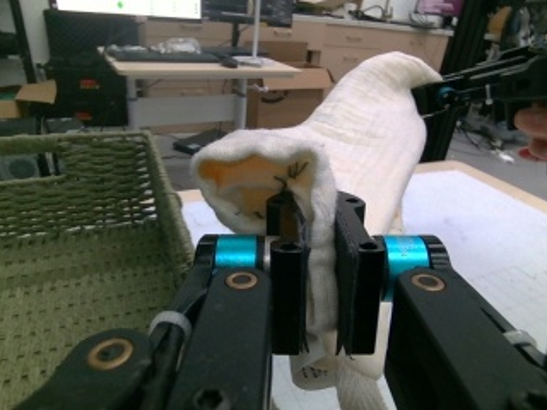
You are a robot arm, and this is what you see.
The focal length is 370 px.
Does the green woven basket @ (x=7, y=282) fall at a range of less than 20 cm from the camera? Return a boolean.
=> False
Does pixel (x=223, y=118) fall at a range of less than 400 cm from the camera? Return a boolean.
=> True
Does pixel (x=168, y=286) fall at a range of less than 20 cm from the camera? Return a boolean.
=> False
Does pixel (x=371, y=46) fall at a range of less than 200 cm from the camera? Return a boolean.
=> False
Does pixel (x=62, y=286) fall at a range of less than 21 cm from the camera? Return a boolean.
=> False
Does pixel (x=482, y=281) fall at a range of less than 73 cm from the camera? Return a boolean.
=> True
Which lies at the greater depth: pixel (x=176, y=69) or pixel (x=539, y=320)?
=> Of the two, pixel (x=176, y=69) and pixel (x=539, y=320), the farther is pixel (x=176, y=69).
